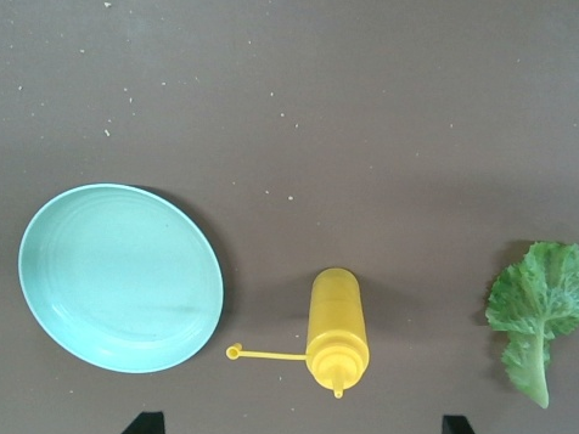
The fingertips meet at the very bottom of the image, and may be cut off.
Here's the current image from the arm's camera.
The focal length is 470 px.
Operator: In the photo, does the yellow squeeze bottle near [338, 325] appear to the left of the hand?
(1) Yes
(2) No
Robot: 2
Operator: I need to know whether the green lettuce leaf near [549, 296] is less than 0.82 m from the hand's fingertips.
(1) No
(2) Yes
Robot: 2
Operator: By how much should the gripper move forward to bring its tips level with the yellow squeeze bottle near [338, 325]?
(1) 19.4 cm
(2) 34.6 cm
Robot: 1
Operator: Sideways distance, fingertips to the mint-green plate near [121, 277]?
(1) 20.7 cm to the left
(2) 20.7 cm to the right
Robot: 1
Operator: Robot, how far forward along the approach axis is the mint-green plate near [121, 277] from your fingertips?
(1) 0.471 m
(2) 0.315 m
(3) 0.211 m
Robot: 2
